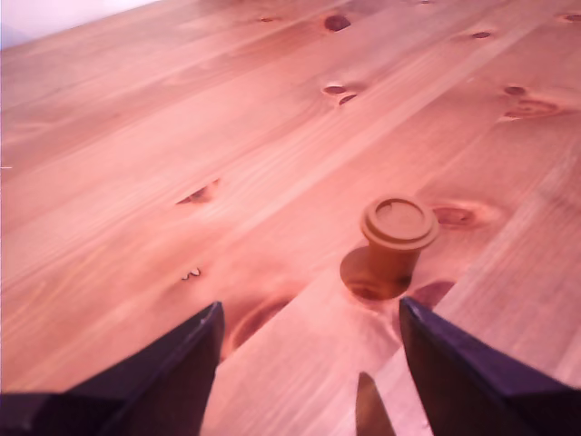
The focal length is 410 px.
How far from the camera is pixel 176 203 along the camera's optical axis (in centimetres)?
22.4

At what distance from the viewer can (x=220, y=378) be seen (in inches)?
6.03

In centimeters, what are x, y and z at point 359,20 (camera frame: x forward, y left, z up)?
(40.8, -6.5, 19.9)

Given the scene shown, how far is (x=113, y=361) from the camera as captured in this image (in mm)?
160

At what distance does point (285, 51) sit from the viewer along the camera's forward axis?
14.33 inches

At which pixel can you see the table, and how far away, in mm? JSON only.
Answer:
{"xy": [136, 182], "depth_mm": 240}

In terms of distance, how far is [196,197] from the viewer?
228 millimetres

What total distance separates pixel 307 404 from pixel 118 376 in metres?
0.080

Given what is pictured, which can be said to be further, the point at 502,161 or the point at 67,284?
the point at 502,161

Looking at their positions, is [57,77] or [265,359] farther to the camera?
[57,77]

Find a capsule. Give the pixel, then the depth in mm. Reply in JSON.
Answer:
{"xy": [397, 233], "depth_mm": 159}

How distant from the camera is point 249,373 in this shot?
6.06 inches

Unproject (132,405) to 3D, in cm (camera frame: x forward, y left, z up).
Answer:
(7.4, 2.9, -3.3)

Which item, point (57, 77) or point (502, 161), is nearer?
point (502, 161)

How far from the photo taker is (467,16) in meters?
0.400

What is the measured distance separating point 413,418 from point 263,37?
0.351m

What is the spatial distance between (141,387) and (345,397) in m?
0.087

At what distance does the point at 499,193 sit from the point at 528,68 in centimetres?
16.0

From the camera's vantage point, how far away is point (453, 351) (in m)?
0.091
